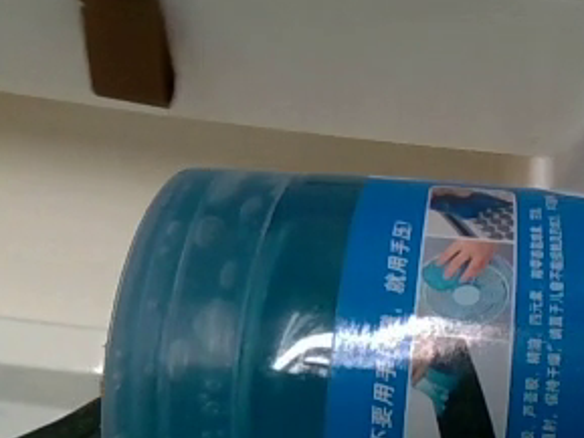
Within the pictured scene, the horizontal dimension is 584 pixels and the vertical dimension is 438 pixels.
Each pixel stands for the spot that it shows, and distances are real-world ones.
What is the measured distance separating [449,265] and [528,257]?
0.01 m

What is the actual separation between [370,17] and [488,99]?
4.6 cm

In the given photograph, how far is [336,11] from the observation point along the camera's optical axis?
204 mm

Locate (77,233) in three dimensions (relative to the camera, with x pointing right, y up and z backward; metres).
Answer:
(-0.083, -0.006, -0.331)

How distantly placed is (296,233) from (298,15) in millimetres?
117

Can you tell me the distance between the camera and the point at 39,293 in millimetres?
323

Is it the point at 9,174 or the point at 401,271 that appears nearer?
the point at 401,271

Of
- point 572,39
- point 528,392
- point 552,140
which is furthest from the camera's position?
point 552,140

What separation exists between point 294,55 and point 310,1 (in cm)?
2.3

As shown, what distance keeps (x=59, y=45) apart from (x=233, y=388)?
170 mm

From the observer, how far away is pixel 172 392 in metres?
0.10

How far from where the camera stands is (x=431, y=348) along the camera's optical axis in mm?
92

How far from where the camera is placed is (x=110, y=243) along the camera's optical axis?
32.8cm

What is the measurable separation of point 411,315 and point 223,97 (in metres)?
0.16

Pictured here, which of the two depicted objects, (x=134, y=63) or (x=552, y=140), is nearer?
(x=134, y=63)

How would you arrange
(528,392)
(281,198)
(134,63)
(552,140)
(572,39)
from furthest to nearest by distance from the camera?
(552,140) → (134,63) → (572,39) → (281,198) → (528,392)

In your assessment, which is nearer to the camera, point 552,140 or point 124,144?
point 552,140

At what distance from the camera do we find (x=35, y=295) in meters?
0.32

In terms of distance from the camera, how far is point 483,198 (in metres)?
0.11

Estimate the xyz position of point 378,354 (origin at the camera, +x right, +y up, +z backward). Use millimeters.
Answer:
(10, -16, -93)

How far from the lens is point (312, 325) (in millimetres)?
96

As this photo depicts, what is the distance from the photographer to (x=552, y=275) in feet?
0.31

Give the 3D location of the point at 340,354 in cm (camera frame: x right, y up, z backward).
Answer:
(0.6, -1.6, -9.4)
